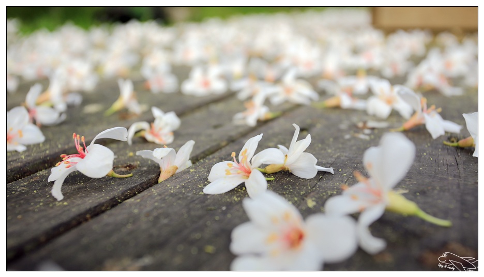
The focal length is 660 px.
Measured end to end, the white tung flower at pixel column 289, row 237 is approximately 42 mm.
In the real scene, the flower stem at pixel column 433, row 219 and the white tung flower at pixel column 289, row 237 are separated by 52 mm, point to point.
